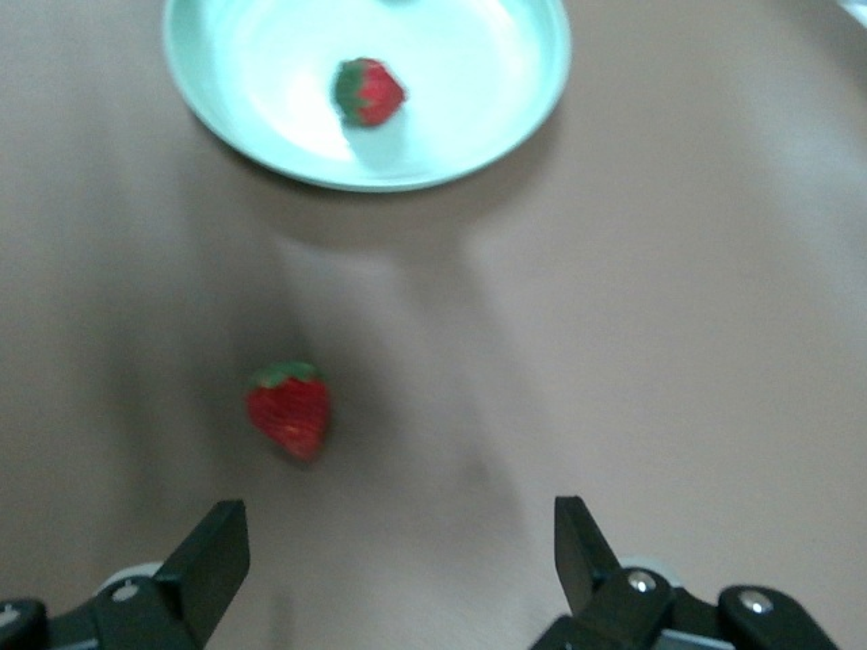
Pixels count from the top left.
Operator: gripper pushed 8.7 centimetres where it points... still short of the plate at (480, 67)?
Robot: yes
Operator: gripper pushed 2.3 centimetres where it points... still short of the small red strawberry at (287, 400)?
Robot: yes
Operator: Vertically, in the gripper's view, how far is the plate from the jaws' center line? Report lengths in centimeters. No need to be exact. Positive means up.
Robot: 18
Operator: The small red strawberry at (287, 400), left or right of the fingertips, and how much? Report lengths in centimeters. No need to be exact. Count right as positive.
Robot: -5
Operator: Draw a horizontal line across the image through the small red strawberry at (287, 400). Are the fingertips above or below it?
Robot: below
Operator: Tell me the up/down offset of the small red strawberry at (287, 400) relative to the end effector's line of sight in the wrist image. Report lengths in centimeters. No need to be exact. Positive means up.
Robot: 3
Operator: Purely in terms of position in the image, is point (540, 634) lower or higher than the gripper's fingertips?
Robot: lower
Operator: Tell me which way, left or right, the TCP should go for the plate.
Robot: right
